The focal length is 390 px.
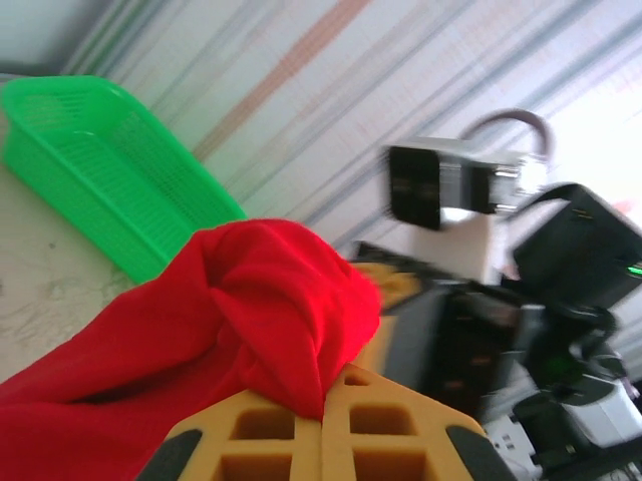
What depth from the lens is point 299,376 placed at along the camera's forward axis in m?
0.071

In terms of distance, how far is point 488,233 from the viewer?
18.7 cm

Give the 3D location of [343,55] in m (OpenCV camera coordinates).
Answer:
(0.044, -0.300, 0.639)

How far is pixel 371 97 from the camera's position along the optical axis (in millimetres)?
651

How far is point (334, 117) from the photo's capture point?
0.673 meters

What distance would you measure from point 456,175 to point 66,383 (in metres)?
0.165

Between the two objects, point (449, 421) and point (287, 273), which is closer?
point (449, 421)

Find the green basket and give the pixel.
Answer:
(100, 170)

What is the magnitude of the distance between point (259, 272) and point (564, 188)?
22.6 centimetres

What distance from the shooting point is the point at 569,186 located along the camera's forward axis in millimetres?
233

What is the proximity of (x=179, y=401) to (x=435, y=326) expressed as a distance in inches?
4.64

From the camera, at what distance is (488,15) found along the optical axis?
584 millimetres

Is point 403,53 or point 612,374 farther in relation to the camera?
point 403,53

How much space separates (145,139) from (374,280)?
2.133ft

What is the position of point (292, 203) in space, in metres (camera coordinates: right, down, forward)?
(-0.046, -0.064, 0.734)

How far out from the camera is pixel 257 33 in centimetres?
65.3

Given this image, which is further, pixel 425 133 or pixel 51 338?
pixel 425 133

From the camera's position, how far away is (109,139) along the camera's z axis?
0.700 m
